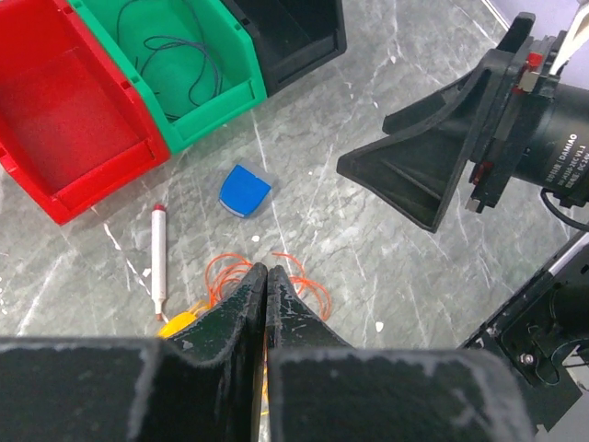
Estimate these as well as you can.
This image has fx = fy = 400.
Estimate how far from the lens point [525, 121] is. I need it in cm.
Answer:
20 cm, roughly.
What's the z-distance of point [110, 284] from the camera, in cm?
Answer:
Somewhere near 37 cm.
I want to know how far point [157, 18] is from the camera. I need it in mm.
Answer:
Roughly 444 mm from the viewpoint.
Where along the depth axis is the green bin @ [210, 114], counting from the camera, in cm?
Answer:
About 39 cm.
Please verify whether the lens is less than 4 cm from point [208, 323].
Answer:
no
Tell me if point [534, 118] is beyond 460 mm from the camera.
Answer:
no
